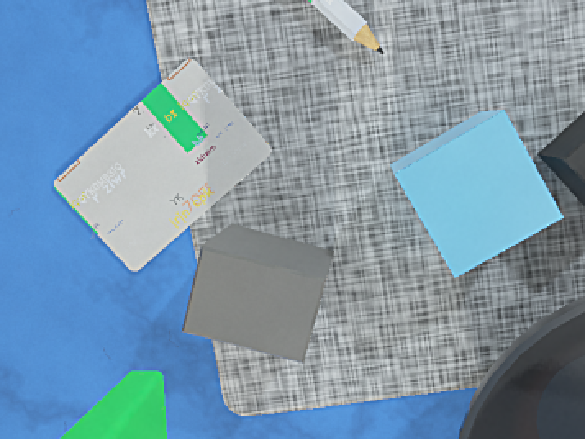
Report the point-to-point distance between the spot at pixel (187, 136) and the block near (476, 190). Give it in centimeters.
Best guess: 12.8 cm.
how far the card near (163, 166) from the spot at pixel (176, 195)
Give it in centimeters.
roughly 1.4 cm
Which is closest to the camera between the card near (163, 166) and the block near (476, 190)?
Closer: the block
depth from camera for the spot at pixel (505, 17)
Give it in centimeters.
Estimated at 22.7 cm.
Work out how far the spot at pixel (176, 195) is from the camera's viewpoint. Give it in centimeters.
Roughly 25.9 cm.
Checking: how far is the spot at pixel (187, 136) from my camera right now? Give it in centimeters.
I'd say 25.4 cm.
